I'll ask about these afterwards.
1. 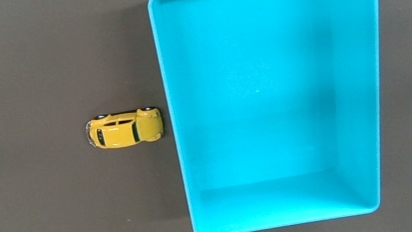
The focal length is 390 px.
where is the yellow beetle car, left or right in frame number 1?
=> left
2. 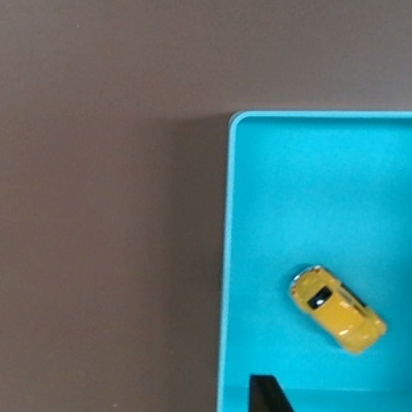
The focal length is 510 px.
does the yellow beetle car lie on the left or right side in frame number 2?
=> right
